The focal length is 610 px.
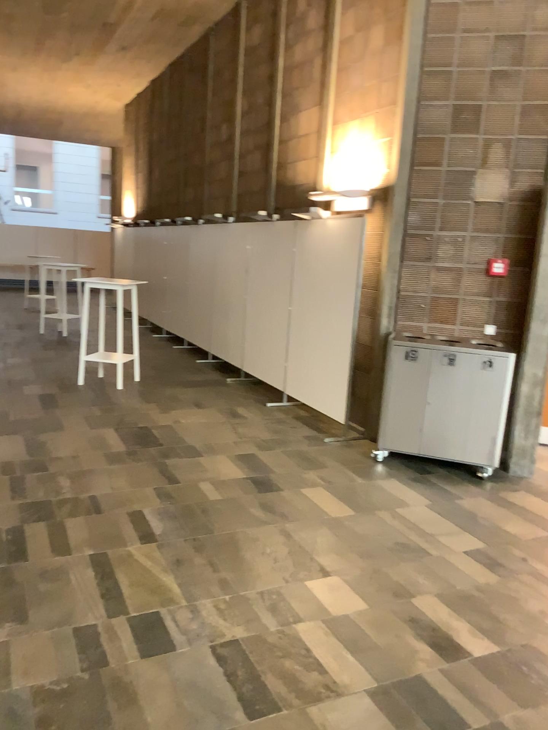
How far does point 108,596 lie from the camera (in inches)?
108

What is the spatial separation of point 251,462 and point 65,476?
4.37ft

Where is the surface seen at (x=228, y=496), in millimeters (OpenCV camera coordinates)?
(-290, 907, 3939)

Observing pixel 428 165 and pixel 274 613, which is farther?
pixel 428 165

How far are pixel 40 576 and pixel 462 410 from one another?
3.13m

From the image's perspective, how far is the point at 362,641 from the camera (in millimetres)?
2551

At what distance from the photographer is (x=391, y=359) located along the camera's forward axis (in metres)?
4.70

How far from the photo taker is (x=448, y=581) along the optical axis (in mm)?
3078

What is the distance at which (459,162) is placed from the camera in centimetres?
488

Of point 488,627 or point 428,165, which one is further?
point 428,165

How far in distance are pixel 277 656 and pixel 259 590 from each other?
48 cm

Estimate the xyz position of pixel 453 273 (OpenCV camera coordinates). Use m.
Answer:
(1.49, -0.69, 4.98)

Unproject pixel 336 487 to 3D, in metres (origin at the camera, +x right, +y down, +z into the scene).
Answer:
(0.45, 0.91, 4.23)

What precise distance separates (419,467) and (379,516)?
102 centimetres

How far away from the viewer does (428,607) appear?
9.31ft

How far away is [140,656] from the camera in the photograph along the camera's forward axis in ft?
7.77

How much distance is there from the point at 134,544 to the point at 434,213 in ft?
11.4

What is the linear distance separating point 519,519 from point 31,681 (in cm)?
298

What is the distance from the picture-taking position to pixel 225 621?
2.62 m

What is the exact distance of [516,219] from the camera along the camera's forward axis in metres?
4.81
